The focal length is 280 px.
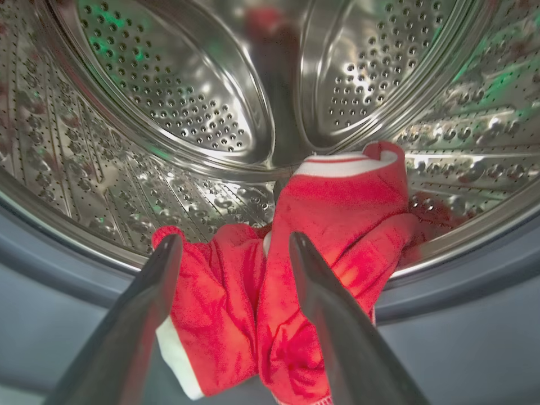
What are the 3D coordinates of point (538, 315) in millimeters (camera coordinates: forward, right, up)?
(114, 106, -45)

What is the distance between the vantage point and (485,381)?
0.385 feet

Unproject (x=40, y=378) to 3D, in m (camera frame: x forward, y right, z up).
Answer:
(0.110, -0.108, -0.084)

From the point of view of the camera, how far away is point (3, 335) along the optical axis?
10.8 centimetres

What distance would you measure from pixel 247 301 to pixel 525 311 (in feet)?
0.390

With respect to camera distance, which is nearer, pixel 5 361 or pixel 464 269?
pixel 5 361

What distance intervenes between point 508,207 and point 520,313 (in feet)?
0.158

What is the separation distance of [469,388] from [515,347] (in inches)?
1.01

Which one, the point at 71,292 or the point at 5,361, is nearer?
the point at 5,361

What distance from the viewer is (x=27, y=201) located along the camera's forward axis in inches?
5.87

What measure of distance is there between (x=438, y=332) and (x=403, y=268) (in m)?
0.035

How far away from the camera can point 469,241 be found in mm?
146

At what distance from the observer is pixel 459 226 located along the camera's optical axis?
0.157 m

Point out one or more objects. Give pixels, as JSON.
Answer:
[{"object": "red clothes", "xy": [325, 214]}]

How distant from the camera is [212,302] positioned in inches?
5.40

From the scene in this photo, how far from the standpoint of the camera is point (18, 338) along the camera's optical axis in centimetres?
11.1

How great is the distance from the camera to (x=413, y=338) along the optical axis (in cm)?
14.3
